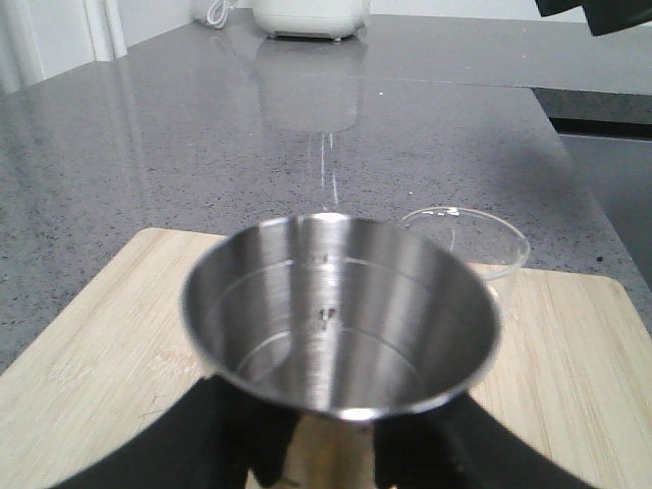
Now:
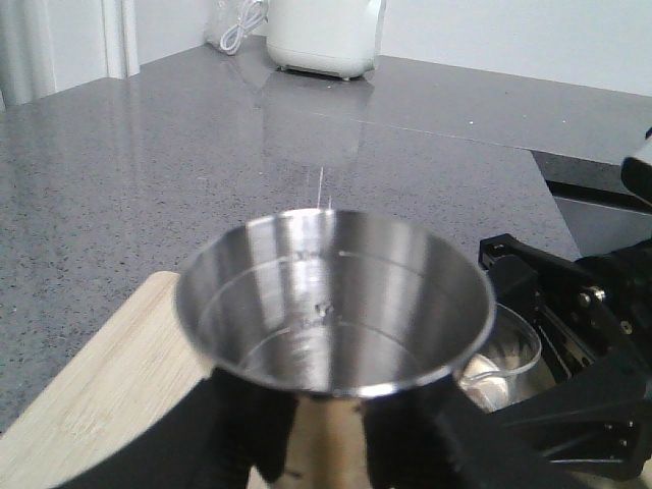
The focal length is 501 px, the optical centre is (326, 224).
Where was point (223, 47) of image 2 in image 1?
[210, 21]
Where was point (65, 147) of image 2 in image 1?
[54, 128]
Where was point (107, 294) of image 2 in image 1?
[98, 257]
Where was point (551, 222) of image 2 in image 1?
[554, 153]
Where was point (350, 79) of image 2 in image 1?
[342, 39]
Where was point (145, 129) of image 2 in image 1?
[133, 105]
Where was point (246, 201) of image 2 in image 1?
[236, 161]
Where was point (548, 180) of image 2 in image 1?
[551, 116]
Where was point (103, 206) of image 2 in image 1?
[93, 178]
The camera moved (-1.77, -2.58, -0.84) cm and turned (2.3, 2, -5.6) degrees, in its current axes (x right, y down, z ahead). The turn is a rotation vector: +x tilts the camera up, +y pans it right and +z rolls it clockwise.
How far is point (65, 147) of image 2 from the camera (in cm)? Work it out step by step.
In image 1: (54, 128)
Lens distortion: small
Corrected for the turn = (54, 128) rotated by (-2.3, -2, 5.6) degrees = (43, 120)
Disparity in y = 120 - 147 = -27 px
Pixels from centre = 120 - 224 = -104 px
Depth = (focal length · move down - pixels from centre · move ahead) / disparity = (501 · (-2.58) - (-104) · (-0.84)) / (-27) = (-1292.58 - 87.36) / (-27) = -1379.94 / (-27) = 51.1 cm
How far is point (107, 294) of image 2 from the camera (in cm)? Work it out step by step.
In image 1: (98, 257)
Lens distortion: small
Corrected for the turn = (98, 257) rotated by (-2.3, -2, 5.6) degrees = (73, 254)
Disparity in y = 254 - 294 = -40 px
Pixels from centre = 254 - 224 = 30 px
Depth = (focal length · move down - pixels from centre · move ahead) / disparity = (501 · (-2.58) - 30 · (-0.84)) / (-40) = (-1292.58 - (-25.2)) / (-40) = -1267.38 / (-40) = 31.7 cm
